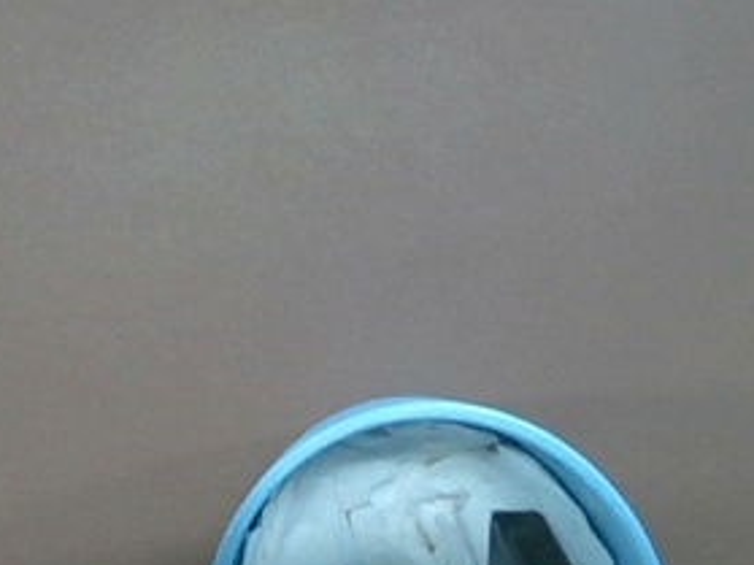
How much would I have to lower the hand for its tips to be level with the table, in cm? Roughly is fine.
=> Roughly 11 centimeters.
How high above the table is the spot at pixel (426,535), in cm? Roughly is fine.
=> Roughly 8 centimeters.
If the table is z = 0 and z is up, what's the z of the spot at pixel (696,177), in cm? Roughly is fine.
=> Roughly 0 centimeters.
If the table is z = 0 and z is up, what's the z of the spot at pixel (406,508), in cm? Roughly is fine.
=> Roughly 8 centimeters.
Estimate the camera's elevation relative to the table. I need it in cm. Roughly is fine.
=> Roughly 29 centimeters.
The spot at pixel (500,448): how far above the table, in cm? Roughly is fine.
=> Roughly 8 centimeters.
